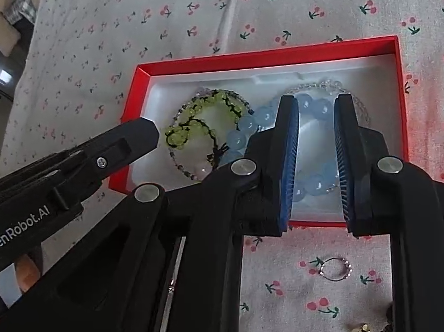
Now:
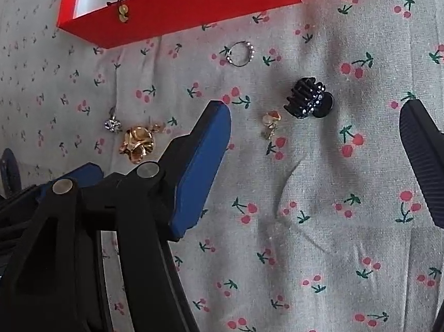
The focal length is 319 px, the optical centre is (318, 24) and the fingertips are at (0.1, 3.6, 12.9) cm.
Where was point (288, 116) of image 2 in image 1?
[378, 331]
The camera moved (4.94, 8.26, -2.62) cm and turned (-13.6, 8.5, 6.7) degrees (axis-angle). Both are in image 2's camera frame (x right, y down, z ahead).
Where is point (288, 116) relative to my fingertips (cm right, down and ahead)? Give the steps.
Same point in image 1: (378, 331)
Lens distortion: too large to triangulate
Depth: about 18.0 cm
Right of the camera: about -1.7 cm
Down from the camera: about 5.4 cm
From the fingertips = (right, down, depth) - fingertips = (-1.7, 5.4, 18.0) - (0.1, 3.6, 12.9) = (-1.8, 1.8, 5.1) cm
Between the fingers? no
